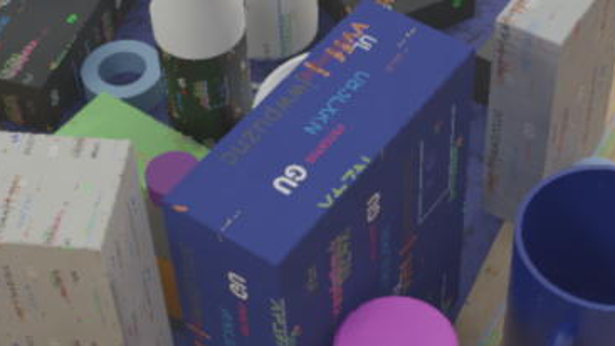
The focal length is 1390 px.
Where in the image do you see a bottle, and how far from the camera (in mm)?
(200, 36), 773 mm

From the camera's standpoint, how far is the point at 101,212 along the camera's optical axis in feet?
1.888

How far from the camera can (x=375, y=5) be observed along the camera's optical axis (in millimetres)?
661

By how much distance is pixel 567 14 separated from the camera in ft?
2.349

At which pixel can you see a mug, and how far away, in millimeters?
(607, 262), 766 millimeters

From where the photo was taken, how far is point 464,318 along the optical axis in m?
0.787

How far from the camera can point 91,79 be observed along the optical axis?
894 mm

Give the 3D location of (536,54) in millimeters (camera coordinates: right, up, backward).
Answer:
(119, 61, -717)

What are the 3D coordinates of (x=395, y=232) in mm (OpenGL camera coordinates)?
(42, -28, -660)

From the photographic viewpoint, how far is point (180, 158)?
719 mm

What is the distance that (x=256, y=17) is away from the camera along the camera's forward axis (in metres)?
0.889

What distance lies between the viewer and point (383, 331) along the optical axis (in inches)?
25.13
